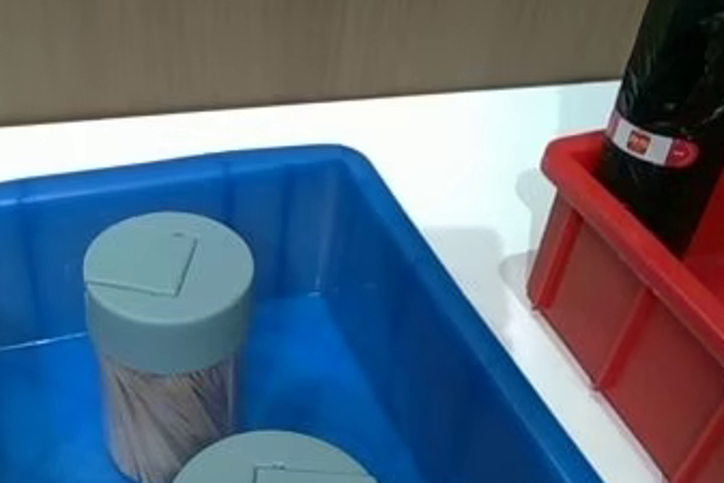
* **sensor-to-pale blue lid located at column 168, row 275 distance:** 0.240 metres
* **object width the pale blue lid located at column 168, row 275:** 0.045 metres
